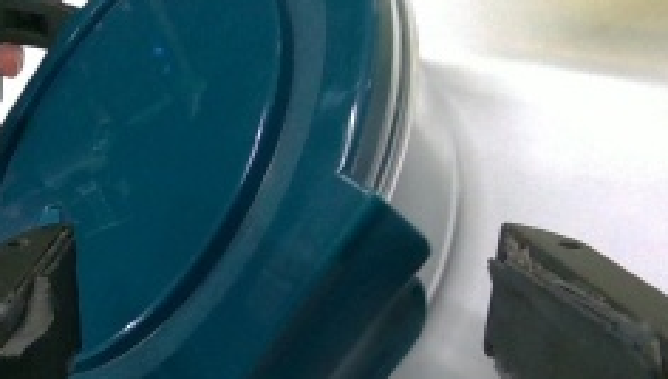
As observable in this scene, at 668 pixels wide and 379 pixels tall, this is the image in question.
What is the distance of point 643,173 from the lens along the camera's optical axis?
0.471 feet

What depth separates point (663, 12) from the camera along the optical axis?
0.518 feet

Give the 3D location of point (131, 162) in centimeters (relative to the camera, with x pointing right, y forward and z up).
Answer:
(-4.9, 14.2, 0.7)

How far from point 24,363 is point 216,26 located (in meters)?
0.097

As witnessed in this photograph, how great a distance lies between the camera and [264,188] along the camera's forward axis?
0.115 metres

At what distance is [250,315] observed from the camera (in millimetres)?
103

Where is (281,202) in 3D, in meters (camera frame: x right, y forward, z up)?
(-0.010, 0.110, -0.002)

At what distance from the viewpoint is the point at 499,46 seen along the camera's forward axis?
18.0 cm

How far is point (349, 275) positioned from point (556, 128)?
3.25 inches

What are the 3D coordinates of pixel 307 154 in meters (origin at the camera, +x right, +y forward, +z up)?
(-0.005, 0.111, 0.006)

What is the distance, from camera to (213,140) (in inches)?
5.00

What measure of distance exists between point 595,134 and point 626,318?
0.086m

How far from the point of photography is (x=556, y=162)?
156 mm

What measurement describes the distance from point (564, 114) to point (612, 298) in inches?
3.52

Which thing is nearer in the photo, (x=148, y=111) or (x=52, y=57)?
(x=148, y=111)

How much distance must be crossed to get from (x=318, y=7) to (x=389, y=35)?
19 millimetres

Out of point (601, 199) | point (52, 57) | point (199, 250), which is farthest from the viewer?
point (52, 57)

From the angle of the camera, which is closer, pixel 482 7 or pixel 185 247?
pixel 185 247

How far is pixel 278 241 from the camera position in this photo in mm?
106

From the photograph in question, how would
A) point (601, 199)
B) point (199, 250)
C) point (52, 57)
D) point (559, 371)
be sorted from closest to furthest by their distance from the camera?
point (559, 371), point (199, 250), point (601, 199), point (52, 57)

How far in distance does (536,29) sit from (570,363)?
0.113 meters

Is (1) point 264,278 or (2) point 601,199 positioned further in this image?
(2) point 601,199

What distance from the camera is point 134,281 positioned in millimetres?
107
